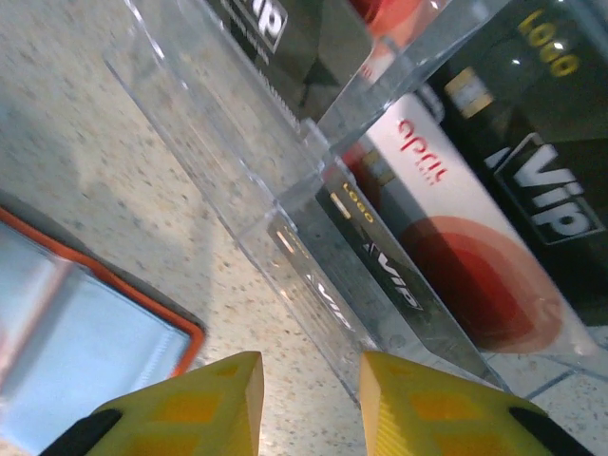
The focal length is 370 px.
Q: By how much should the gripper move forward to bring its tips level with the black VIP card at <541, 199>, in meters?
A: 0.022 m more.
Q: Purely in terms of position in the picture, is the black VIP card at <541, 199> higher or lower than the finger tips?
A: In the picture, the black VIP card at <541, 199> appears higher than the finger tips.
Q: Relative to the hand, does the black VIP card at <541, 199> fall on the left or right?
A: Looks like right.
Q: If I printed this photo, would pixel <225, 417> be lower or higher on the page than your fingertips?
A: In the photo, pixel <225, 417> appears lower than the fingertips.
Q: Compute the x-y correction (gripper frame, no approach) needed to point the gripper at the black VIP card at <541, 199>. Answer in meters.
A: Go 0.060 m right and 0.037 m up.
